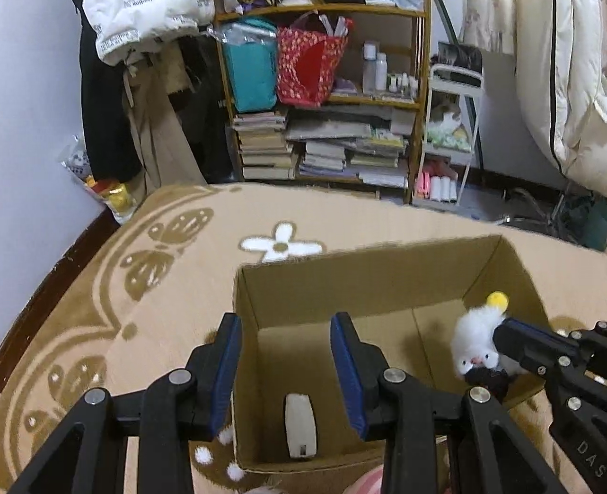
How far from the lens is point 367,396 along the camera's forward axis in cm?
7.3

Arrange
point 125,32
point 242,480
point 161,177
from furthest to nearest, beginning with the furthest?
point 161,177 > point 125,32 > point 242,480

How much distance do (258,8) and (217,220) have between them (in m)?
0.769

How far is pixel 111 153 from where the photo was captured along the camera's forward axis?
2.672ft

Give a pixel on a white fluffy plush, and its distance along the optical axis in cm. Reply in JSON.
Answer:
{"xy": [475, 339], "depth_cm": 14.7}

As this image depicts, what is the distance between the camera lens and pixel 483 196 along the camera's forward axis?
1.168 metres

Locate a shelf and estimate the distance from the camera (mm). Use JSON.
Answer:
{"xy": [369, 100], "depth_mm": 868}

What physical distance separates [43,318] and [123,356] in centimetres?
96.4

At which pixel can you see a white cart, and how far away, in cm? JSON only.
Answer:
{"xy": [447, 145], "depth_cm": 86.4}

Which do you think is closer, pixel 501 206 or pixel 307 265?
pixel 307 265

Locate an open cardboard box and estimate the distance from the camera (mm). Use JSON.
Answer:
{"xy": [385, 278], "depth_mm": 249}

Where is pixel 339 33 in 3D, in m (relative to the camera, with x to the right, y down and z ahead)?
(0.115, -0.615, 0.678)

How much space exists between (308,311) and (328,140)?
0.882m

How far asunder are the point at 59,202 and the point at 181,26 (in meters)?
0.794

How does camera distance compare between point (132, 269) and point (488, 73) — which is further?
point (488, 73)

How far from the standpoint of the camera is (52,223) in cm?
80.8

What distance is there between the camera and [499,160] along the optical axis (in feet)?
3.685

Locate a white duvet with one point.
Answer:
[589,79]

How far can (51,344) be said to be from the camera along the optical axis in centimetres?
28.0

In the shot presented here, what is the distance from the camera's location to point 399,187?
1.070 m

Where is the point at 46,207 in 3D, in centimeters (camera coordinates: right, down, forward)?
(-95.3, -15.0, 76.6)

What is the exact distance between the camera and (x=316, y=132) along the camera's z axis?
100.3 centimetres
